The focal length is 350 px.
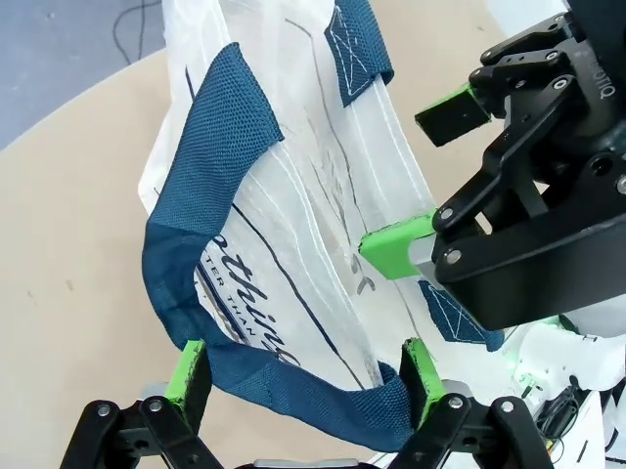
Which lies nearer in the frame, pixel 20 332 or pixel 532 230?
pixel 532 230

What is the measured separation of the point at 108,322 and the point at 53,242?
0.111 m

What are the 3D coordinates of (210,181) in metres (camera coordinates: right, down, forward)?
(-0.038, -0.022, 0.127)

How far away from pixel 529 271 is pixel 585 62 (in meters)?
0.072

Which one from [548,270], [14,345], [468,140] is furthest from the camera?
[468,140]

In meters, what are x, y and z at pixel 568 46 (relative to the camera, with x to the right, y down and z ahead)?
(0.088, -0.067, 0.085)

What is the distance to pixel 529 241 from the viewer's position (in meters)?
0.068

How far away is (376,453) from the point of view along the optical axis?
42.4 centimetres

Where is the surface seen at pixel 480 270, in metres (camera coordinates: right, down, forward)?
(0.039, 0.007, 0.076)

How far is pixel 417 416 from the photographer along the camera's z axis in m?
0.105

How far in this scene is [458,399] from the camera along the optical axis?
0.091 m

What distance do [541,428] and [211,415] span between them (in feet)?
2.750

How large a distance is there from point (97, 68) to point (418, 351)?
1420 millimetres

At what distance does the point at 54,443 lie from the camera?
30.4 cm

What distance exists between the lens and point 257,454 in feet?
1.245

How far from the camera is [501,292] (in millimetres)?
78

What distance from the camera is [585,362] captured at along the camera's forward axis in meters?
0.527

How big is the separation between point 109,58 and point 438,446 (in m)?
1.461

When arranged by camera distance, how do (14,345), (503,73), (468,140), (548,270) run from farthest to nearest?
(468,140) > (14,345) > (503,73) > (548,270)

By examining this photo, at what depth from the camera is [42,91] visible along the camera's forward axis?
97.0cm

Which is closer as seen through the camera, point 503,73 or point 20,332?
point 503,73

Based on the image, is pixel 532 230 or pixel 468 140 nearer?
pixel 532 230

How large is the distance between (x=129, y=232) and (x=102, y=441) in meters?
0.317
